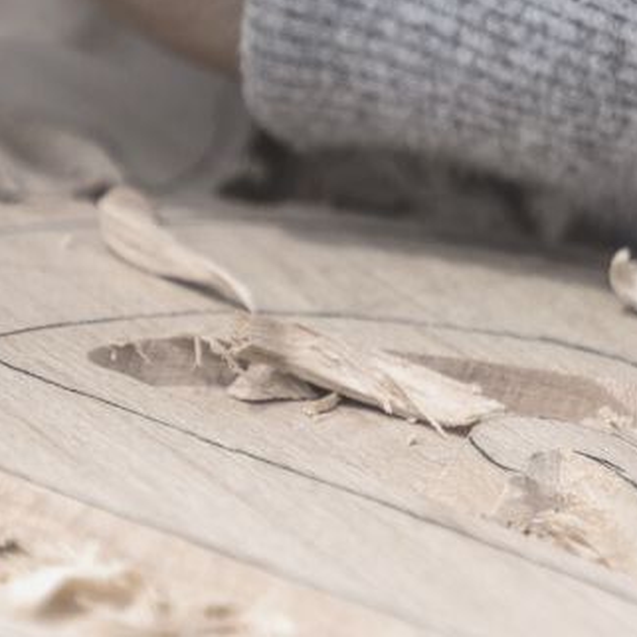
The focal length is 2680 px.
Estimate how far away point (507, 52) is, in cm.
31.6
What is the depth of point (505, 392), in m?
0.303
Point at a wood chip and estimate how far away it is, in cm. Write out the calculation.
Position in the image: (363, 374)
Edges: (238, 333), (499, 412)
Span in pixels = sqrt((499 - 238)^2 + (412 - 333)^2) = 273 px
Actual span ≈ 3.0 cm
Distance from the camera = focal length * actual span / span in pixels = 2680 * 3.0 / 273 = 29.5 cm
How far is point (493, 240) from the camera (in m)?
0.341
